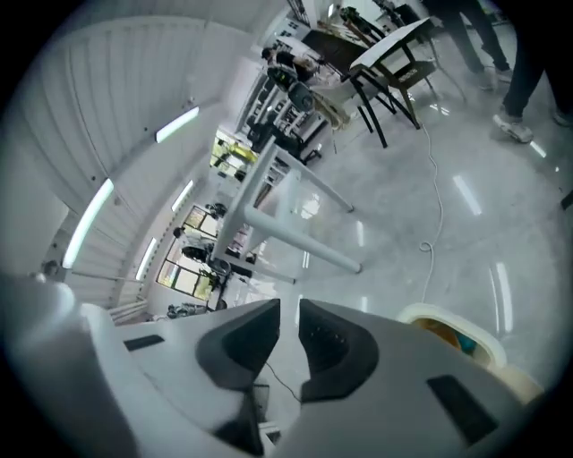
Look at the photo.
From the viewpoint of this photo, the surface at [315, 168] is 2.0 m away.
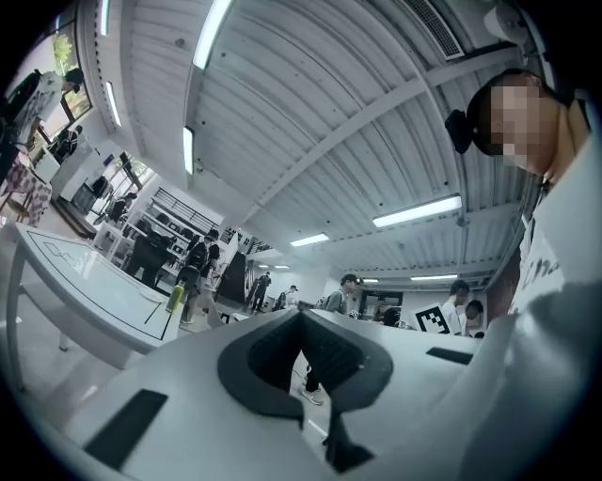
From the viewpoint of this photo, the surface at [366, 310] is 5.1 m away.
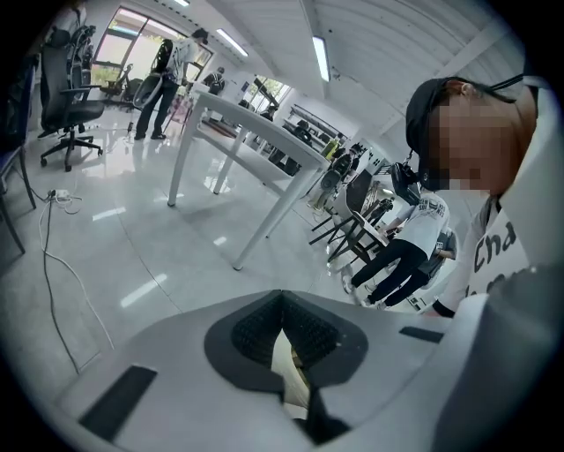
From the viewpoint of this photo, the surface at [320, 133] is 3.2 m away.
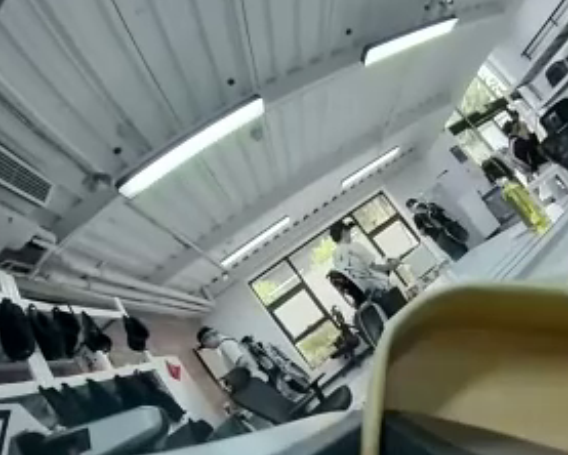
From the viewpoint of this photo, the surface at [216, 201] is 3.9 m away.
